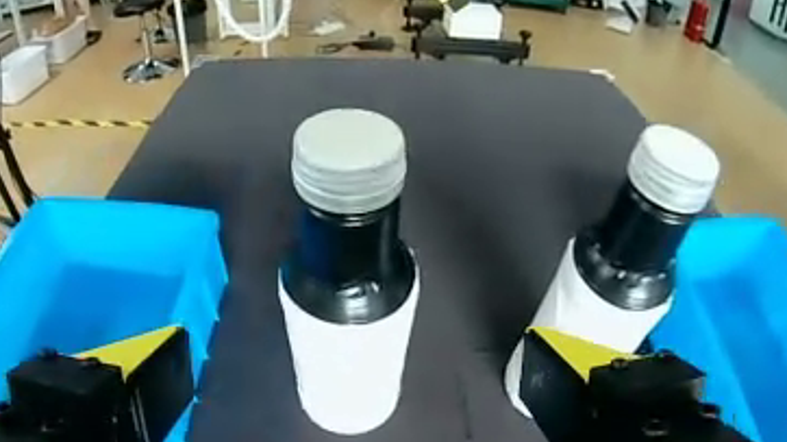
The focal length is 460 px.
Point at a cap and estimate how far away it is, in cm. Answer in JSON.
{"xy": [346, 149], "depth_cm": 15.0}
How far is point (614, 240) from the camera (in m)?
0.188
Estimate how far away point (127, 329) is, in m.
0.289
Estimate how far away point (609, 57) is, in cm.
293.3
